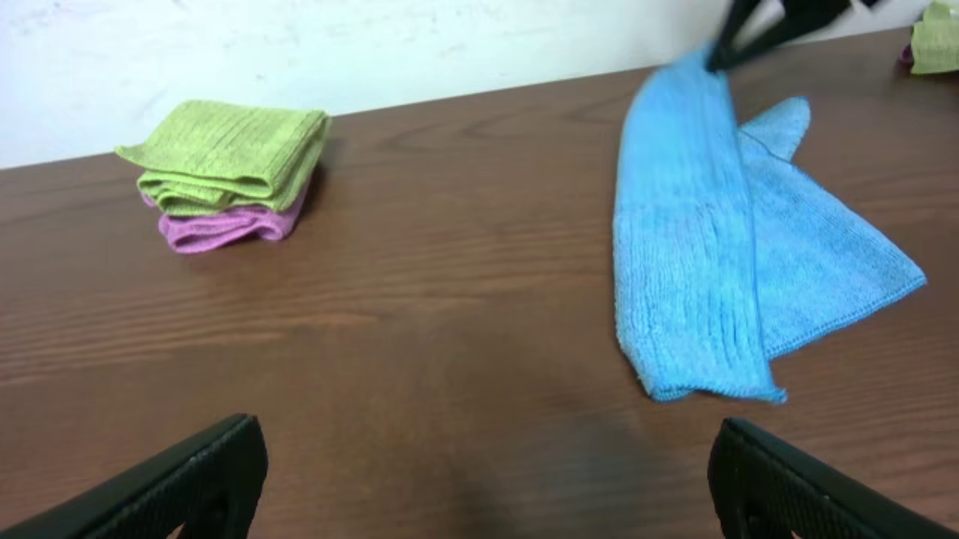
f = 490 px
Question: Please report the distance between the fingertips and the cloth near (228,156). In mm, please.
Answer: 382

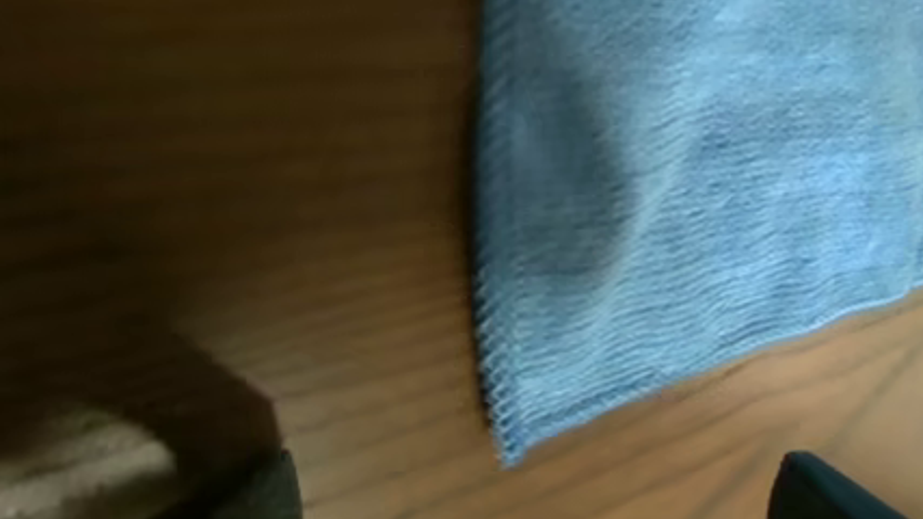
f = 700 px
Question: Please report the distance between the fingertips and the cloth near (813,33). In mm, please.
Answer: 114

